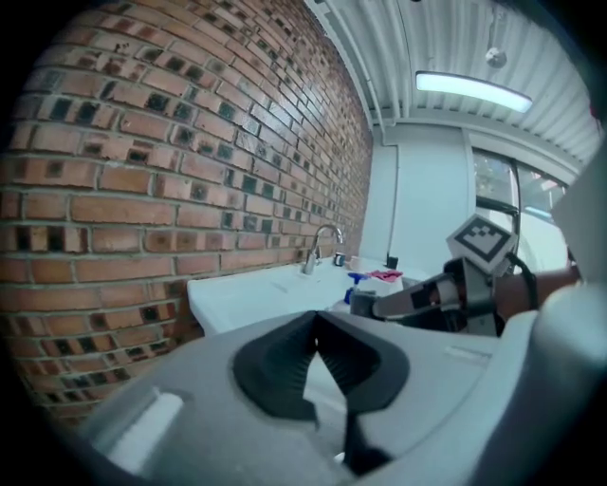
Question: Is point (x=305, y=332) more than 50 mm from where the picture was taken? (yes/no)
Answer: Yes

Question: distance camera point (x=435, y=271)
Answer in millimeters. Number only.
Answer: 1366

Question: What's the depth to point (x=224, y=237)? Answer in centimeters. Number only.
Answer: 37.4

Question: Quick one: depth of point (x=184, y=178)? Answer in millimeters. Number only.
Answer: 254

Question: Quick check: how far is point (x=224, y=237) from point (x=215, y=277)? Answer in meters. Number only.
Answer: 0.121

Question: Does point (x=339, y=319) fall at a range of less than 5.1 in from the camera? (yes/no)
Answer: Yes

